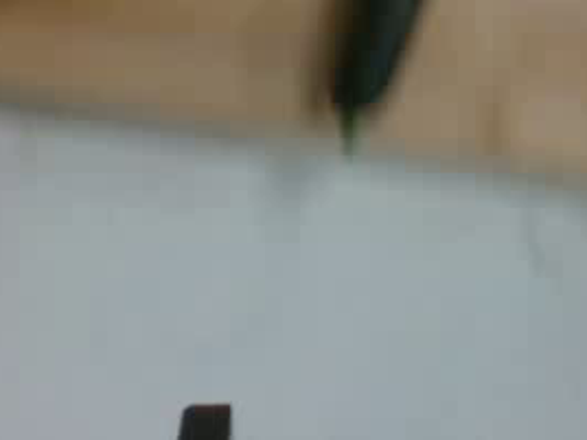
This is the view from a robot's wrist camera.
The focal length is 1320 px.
What distance is the spot at pixel [285, 79] from the camera at (cm)? Reply in plain English. Answer: It's about 42.6 cm away.
What's the depth to the spot at pixel [180, 255] (cm)? Reply in plain English. Answer: Roughly 42.0 cm from the viewpoint.
Along the viewing direction, how far away is the spot at pixel [323, 198] (cm)? Reply in plain English. Answer: Estimated at 42.4 cm.
Depth of the spot at pixel [456, 44] from the viewer (cm)? Reply in plain English. Answer: The camera is 42.9 cm from the spot at pixel [456, 44].
what is distance of the spot at pixel [388, 112] to the camera
Report lengths in cm. Reply in plain English. Answer: Close to 42.5 cm.
